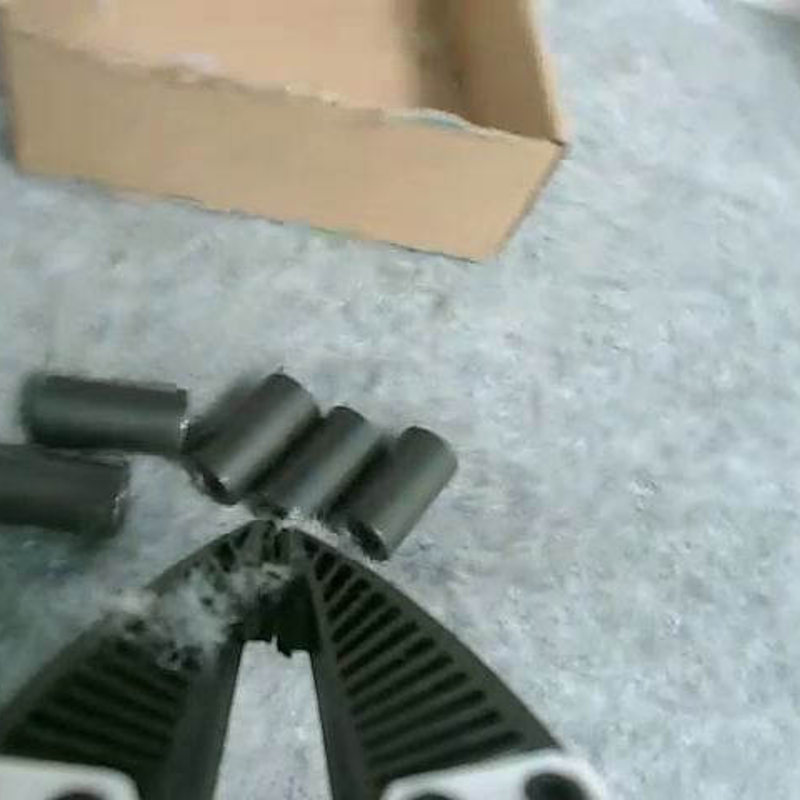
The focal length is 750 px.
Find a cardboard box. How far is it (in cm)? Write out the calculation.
Location: (389, 120)
Endpoints: (12, 129), (560, 129)
Span in the image = 560 - 12 = 548 px
Actual span ≈ 14.9 cm
Depth = focal length * actual span / span in the image = 750 * 14.9 / 548 = 20.4 cm
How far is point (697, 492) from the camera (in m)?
0.219
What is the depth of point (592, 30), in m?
0.344
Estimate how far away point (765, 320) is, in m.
0.268
